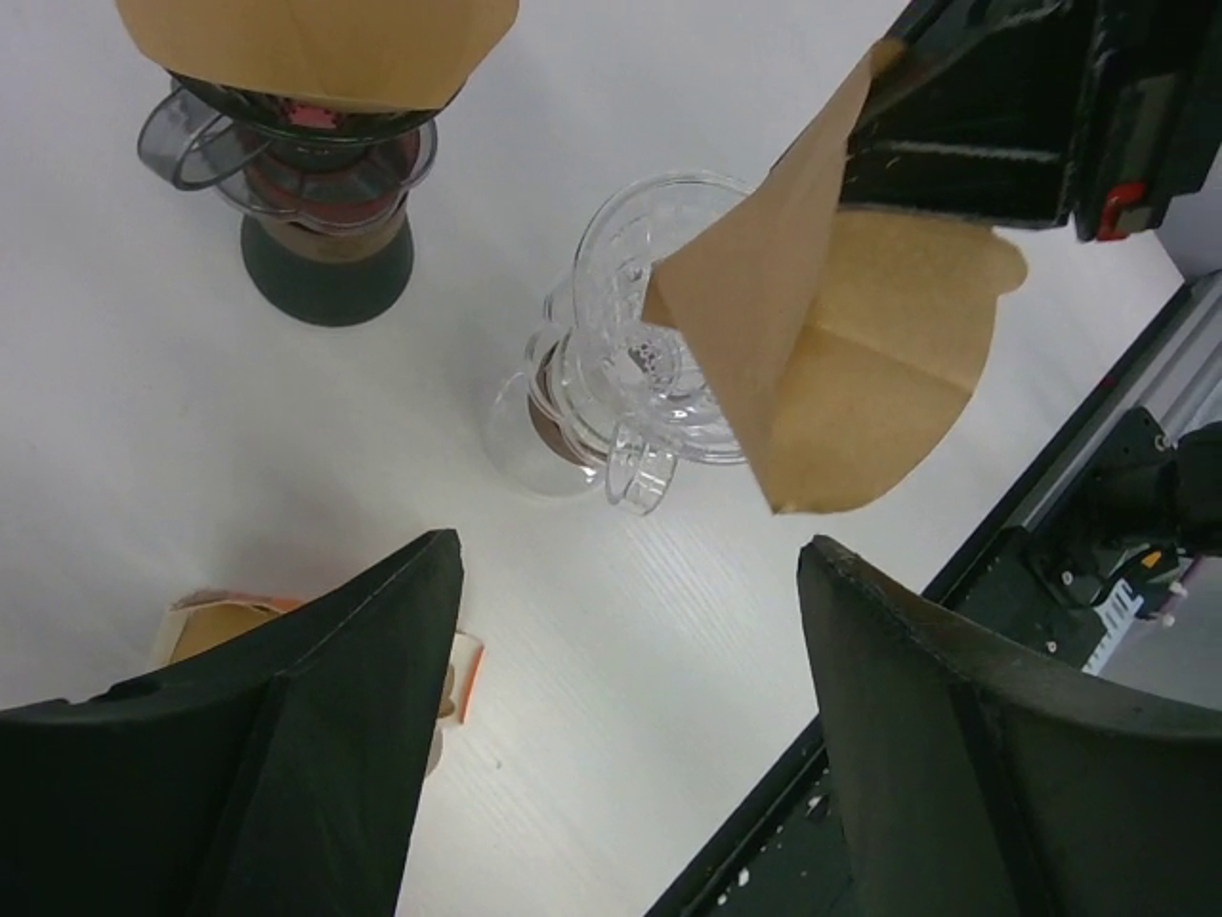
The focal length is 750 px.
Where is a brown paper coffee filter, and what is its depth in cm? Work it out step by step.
Location: (367, 56)
Opposite edges: (146, 55), (485, 55)
Size in pixels = 485 - 146 = 339 px
Actual size ~ 9.3 cm
Distance = focal length * actual size / size in pixels = 750 * 9.3 / 339 = 20.6 cm
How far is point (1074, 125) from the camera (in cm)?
17.6
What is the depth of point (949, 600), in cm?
54.5
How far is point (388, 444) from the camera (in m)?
0.420
